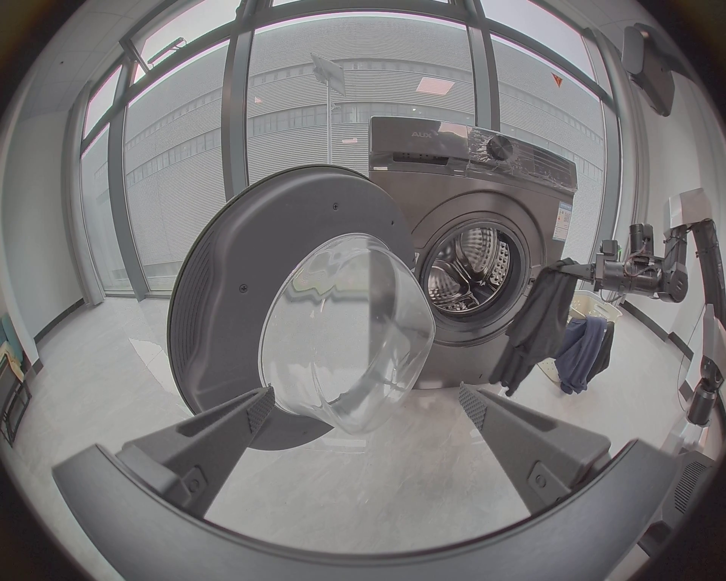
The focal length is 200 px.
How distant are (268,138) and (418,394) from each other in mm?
1574

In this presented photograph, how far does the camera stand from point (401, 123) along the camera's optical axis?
328mm

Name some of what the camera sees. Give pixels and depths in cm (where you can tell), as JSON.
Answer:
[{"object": "dark blue garment", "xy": [579, 353]}, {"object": "open door", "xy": [296, 303], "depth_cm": 19.8}]

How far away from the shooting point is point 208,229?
134mm

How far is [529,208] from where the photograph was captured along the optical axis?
38.2 centimetres

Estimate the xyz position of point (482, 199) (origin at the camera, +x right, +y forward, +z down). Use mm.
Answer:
(284, 395, -215)

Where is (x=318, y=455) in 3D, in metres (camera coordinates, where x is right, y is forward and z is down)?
(-0.132, 0.479, 0.501)

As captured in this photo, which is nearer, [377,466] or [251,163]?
[377,466]

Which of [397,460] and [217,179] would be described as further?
[217,179]

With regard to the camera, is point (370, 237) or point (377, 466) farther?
point (377, 466)

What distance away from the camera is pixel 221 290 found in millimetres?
138

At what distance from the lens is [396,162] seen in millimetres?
367

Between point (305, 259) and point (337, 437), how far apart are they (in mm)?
608

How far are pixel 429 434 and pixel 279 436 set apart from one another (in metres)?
0.530

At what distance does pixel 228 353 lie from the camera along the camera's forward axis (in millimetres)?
154

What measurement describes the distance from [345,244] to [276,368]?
6.48 inches

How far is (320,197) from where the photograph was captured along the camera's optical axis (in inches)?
7.42

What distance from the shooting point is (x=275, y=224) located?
0.526ft
